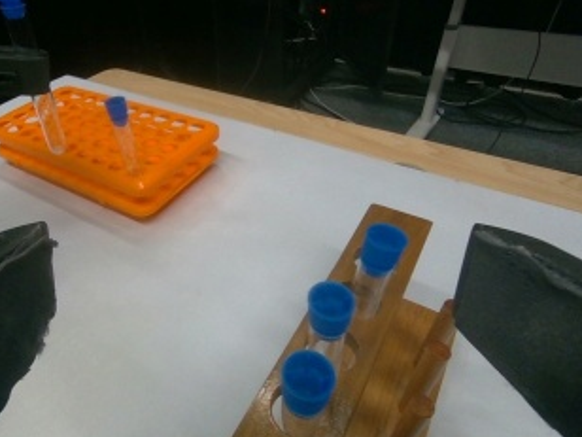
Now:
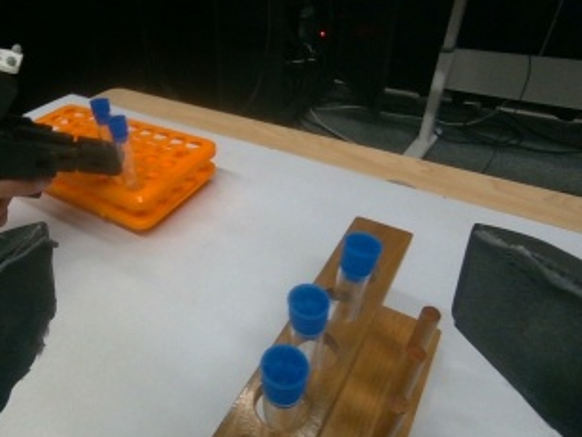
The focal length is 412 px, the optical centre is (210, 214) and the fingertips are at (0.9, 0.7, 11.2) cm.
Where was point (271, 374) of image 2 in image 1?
[293, 383]
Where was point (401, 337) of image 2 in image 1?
[417, 329]
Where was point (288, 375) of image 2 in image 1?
[312, 385]
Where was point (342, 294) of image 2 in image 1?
[361, 288]
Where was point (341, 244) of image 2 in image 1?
[358, 235]
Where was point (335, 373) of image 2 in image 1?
[356, 375]
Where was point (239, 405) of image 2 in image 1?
[256, 409]
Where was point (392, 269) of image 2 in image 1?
[412, 261]
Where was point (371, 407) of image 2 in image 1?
[387, 403]
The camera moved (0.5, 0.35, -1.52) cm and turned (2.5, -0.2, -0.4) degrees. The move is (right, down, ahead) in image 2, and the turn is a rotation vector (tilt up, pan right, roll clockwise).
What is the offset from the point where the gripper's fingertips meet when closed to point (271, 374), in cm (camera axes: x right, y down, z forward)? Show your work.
Same point in image 1: (293, 383)
Lens distortion: small
With the camera's turn undone = (293, 383) rotated by (-2.5, 0.2, 0.4) degrees = (295, 405)
Shift in y = 405 - 374 = 31 px
Pixels from centre = 405 - 214 = 191 px
Depth = (focal length · move down - pixels from centre · move ahead) / shift = (412 · 0.35 - 191 · (-1.52)) / 31 = (144.2 - (-290.32)) / 31 = 434.52 / 31 = 14.0 cm
Right of the camera = (x - centre x) · depth / focal length = (271 - 210) · 14.0 / 412 = 2.1 cm
Down from the camera = (y - centre y) · depth / focal length = (374 - 214) · 14.0 / 412 = 5.4 cm
From the fingertips = (right, down, depth) - fingertips = (2.1, 5.4, 14.0) - (0.9, 0.7, 11.2) = (1.2, 4.7, 2.8) cm
Between the fingers? no
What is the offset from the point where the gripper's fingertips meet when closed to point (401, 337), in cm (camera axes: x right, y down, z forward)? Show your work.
Same point in image 1: (417, 329)
Lens distortion: small
With the camera's turn undone = (417, 329) rotated by (-2.5, 0.2, 0.4) degrees = (421, 350)
Shift in x = 421 - 401 = 20 px
Pixels from centre = 421 - 210 = 211 px
Depth = (focal length · move right - pixels from centre · move ahead) / shift = (412 · 0.5 - 211 · (-1.52)) / 20 = (206 - (-320.72)) / 20 = 526.72 / 20 = 26.3 cm
Right of the camera = (x - centre x) · depth / focal length = (401 - 210) · 26.3 / 412 = 12.2 cm
Down from the camera = (y - centre y) · depth / focal length = (337 - 214) · 26.3 / 412 = 7.9 cm
From the fingertips = (right, down, depth) - fingertips = (12.2, 7.9, 26.3) - (0.9, 0.7, 11.2) = (11.3, 7.2, 15.1) cm
Between the fingers? no
